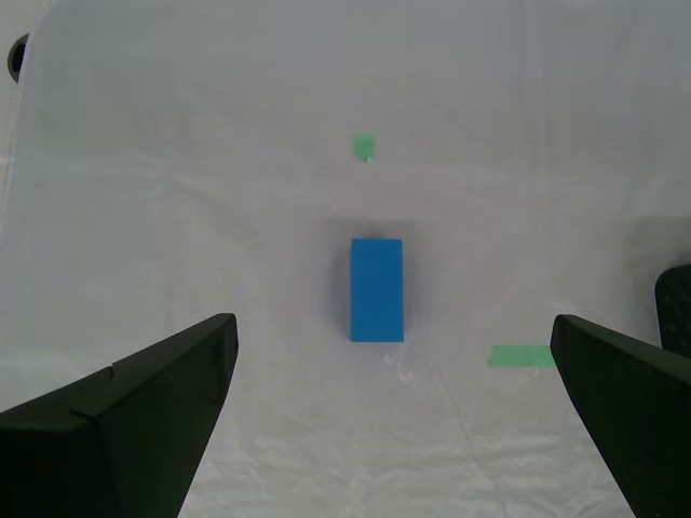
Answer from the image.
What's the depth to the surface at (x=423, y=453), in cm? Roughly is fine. approx. 34 centimeters
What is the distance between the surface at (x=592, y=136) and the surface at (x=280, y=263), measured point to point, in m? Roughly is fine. approx. 0.31 meters
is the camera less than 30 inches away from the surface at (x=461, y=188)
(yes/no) yes
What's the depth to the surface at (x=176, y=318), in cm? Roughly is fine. approx. 35 centimeters
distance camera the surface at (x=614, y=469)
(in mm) approx. 85 millimeters
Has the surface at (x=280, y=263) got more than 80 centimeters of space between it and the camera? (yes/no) no
